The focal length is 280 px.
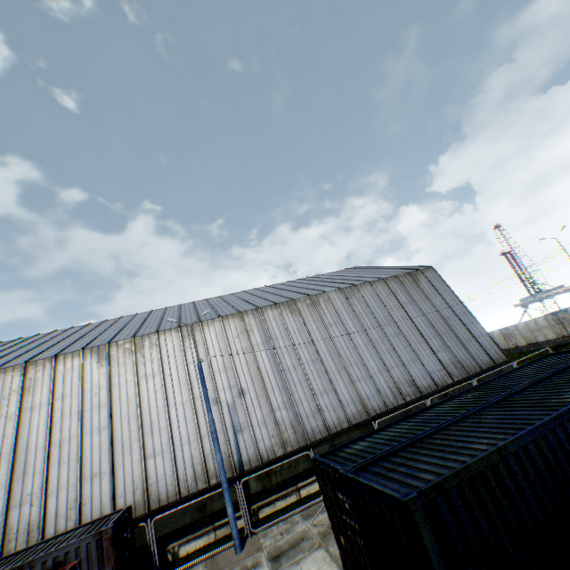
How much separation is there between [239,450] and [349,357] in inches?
367

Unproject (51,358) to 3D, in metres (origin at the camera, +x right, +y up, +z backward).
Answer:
(-14.21, -4.47, -17.33)

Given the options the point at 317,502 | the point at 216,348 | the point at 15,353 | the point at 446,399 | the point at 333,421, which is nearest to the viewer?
the point at 446,399

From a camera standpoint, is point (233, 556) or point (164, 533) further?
point (164, 533)

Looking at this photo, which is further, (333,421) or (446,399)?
(333,421)

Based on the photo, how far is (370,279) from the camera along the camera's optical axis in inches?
1025

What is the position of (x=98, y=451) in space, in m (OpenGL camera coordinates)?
(-9.78, -8.76, -14.95)

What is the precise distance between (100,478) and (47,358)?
7.93m

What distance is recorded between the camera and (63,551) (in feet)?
29.6

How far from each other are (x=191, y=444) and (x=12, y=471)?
27.4 ft

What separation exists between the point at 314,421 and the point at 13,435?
53.0ft

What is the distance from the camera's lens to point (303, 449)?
647 inches

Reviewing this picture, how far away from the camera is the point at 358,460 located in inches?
307

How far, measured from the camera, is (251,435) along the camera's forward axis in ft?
53.9

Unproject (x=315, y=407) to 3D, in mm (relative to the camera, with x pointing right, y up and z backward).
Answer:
(1932, -7701, -17922)

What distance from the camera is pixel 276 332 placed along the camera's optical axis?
20.6m

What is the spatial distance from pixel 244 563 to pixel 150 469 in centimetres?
701

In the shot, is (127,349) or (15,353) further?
(15,353)

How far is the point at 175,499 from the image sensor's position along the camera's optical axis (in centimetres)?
1427

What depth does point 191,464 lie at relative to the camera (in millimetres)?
15219

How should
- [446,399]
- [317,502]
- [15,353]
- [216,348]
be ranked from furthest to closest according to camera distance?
[15,353] > [216,348] > [317,502] > [446,399]

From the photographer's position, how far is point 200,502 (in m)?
14.4

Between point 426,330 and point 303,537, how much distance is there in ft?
55.5
